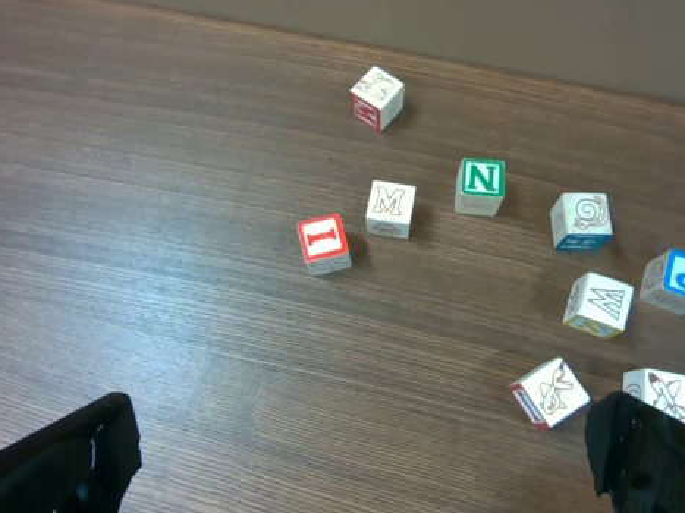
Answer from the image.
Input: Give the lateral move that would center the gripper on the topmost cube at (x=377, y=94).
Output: Right by 0.004 m.
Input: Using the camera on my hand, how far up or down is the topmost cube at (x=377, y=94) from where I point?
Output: Up by 0.019 m.
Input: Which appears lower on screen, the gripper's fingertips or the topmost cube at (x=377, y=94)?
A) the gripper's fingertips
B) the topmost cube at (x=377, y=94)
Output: A
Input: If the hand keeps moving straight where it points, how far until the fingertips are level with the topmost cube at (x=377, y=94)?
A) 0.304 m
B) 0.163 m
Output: A
